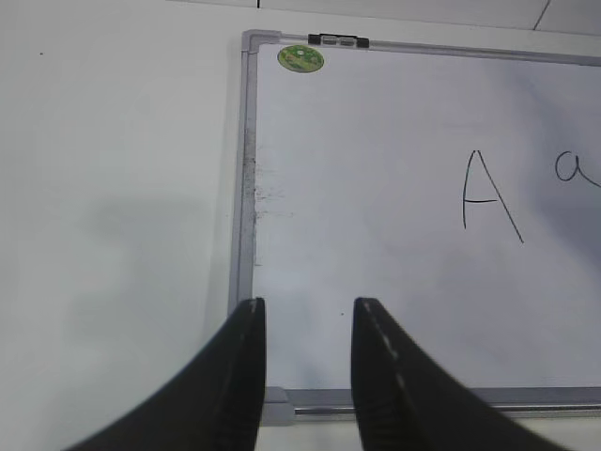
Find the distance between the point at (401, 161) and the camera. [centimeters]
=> Close to 46.2 centimeters.
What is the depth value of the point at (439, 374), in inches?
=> Depth: 3.3 inches.
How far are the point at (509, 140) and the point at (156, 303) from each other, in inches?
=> ~15.5 inches
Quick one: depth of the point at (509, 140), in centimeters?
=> About 50.0 centimeters.
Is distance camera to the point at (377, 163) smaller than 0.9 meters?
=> Yes
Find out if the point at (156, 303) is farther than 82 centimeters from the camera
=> No
